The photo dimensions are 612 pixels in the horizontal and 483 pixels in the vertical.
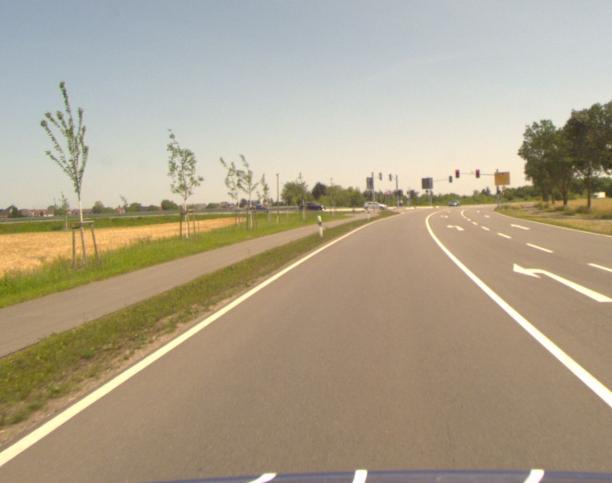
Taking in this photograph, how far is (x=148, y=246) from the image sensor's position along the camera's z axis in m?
24.3

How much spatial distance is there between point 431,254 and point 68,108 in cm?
1339

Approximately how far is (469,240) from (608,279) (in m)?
10.6

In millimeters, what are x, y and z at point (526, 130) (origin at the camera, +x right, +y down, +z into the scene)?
(29822, -14973, 66359)

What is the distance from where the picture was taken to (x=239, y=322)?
7598mm

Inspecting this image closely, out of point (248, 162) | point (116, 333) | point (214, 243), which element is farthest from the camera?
point (248, 162)

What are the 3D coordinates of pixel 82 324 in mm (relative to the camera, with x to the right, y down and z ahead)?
(-4103, 1530, 10402)

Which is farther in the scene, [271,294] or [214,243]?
[214,243]

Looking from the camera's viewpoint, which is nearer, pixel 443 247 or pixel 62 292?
pixel 62 292

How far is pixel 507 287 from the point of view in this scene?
375 inches

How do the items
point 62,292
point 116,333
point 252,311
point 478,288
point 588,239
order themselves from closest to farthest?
point 116,333, point 252,311, point 478,288, point 62,292, point 588,239

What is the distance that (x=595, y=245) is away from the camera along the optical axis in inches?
681

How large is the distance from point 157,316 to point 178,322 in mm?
550

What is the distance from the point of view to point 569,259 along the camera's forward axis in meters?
13.5

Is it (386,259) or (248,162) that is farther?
(248,162)

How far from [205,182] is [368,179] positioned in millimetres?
50240

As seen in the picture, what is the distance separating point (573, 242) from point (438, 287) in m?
11.5

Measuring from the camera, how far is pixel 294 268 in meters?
13.5

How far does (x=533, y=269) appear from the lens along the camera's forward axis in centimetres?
1208

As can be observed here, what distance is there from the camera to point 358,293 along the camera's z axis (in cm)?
954

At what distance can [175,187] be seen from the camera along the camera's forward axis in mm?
28277

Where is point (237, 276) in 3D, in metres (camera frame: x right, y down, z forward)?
(-1.52, 0.79, 12.51)

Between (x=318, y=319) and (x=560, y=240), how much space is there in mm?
15454
